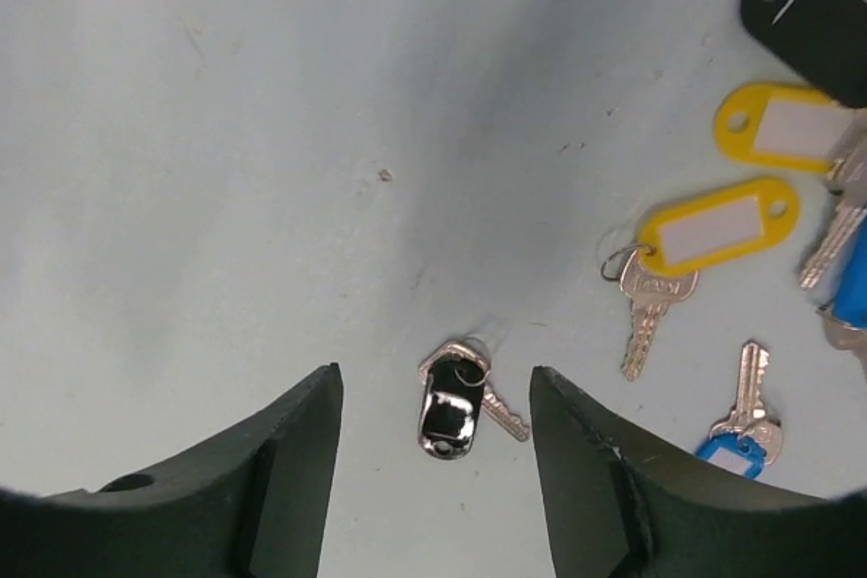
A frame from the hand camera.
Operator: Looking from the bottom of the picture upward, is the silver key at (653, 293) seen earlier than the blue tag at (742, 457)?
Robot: no
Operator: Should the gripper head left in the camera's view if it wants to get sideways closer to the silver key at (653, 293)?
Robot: no
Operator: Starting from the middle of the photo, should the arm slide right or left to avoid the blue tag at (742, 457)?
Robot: left
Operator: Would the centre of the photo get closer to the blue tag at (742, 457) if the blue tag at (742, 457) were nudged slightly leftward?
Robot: yes
